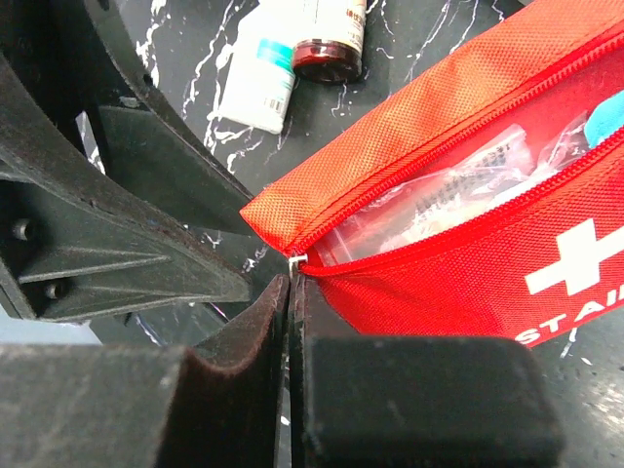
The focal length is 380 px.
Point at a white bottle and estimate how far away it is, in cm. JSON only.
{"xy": [260, 77], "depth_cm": 24.7}
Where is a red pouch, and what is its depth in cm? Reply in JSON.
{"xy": [529, 270], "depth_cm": 12.7}
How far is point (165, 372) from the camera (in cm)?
3.6
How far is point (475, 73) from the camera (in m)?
0.107
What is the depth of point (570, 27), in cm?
10.0
